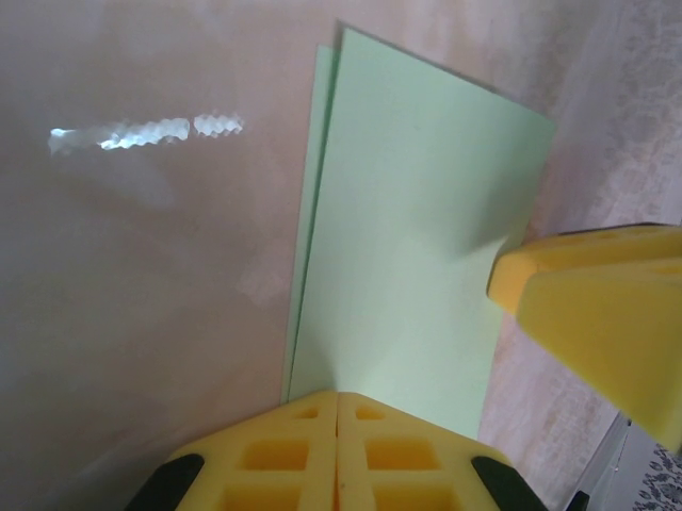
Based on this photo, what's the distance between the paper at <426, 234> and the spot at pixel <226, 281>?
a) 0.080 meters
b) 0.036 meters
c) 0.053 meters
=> c)
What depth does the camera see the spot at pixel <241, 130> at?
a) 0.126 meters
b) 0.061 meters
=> b)
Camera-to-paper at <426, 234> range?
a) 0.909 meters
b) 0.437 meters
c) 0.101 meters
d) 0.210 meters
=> c)
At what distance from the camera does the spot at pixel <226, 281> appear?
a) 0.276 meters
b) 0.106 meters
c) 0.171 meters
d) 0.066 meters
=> d)
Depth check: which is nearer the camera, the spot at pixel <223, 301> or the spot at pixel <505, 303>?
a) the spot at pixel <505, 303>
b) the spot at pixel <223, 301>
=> b)
